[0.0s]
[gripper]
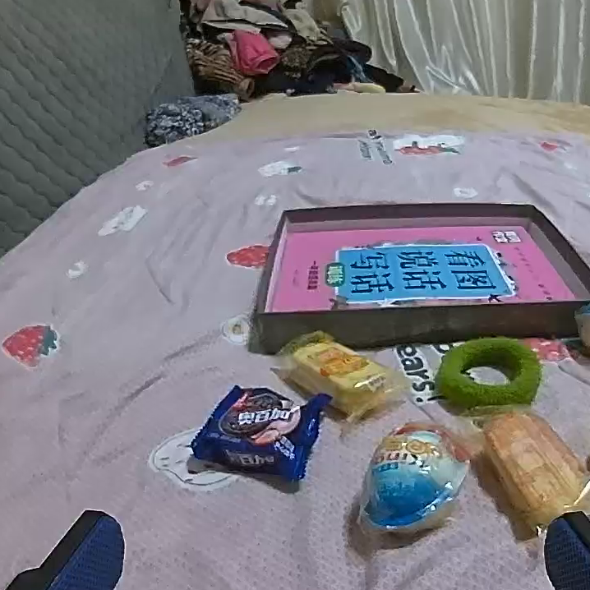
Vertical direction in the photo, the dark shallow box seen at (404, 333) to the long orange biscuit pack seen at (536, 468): down.
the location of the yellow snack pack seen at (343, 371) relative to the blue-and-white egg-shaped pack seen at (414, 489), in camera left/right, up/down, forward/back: 3.3 centimetres to the left, 5.6 centimetres up and 10.6 centimetres forward
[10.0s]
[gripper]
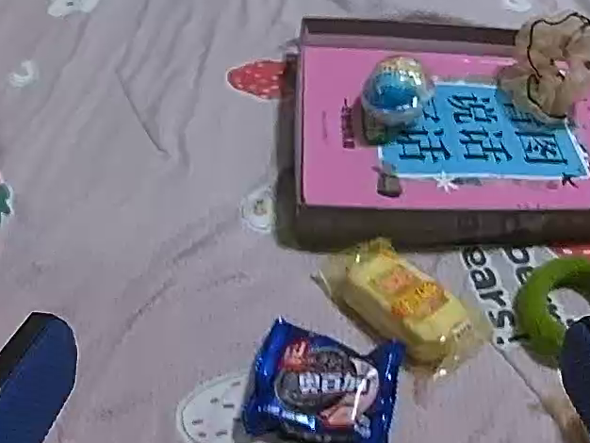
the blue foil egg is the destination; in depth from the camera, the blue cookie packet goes farther
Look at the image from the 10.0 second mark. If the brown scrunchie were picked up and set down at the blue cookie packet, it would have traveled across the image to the left.
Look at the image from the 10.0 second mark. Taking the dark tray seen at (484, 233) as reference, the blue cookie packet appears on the left side in the photo.
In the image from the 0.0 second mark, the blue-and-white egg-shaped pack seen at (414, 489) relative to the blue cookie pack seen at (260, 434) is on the right.
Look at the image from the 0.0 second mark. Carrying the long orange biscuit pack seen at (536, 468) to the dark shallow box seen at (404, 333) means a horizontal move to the left in the frame.
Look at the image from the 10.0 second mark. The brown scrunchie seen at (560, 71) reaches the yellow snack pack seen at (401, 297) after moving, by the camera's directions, 16.3 centimetres to the left, 15.1 centimetres down and 16.1 centimetres back.
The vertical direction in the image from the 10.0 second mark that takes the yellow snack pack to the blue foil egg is up.
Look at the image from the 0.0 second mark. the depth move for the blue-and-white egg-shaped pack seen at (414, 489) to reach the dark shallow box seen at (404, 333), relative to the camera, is farther
